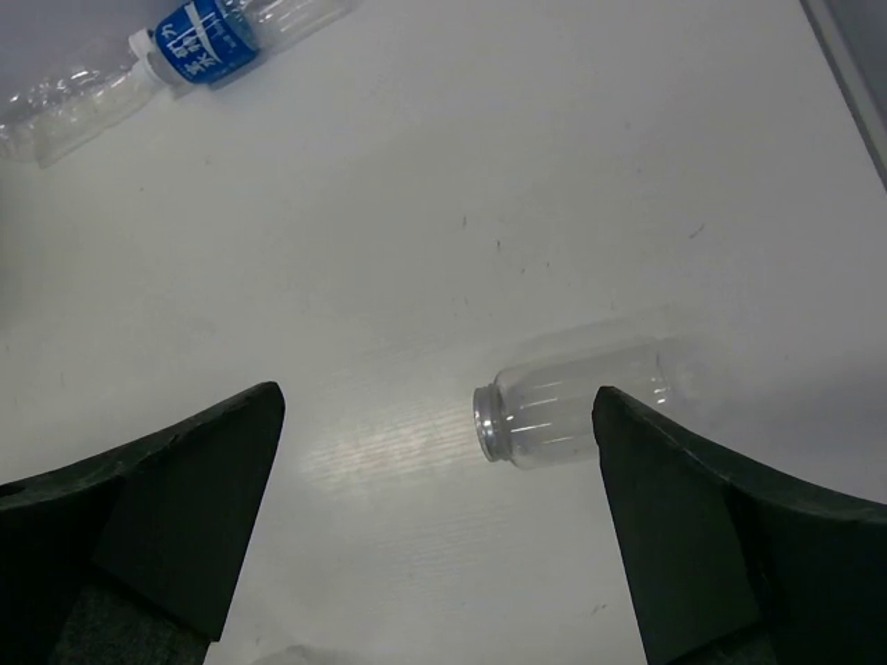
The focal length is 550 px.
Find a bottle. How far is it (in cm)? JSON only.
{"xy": [534, 412], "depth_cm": 40.7}
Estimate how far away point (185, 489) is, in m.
0.100
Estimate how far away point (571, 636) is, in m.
0.376
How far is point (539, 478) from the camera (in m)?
0.398
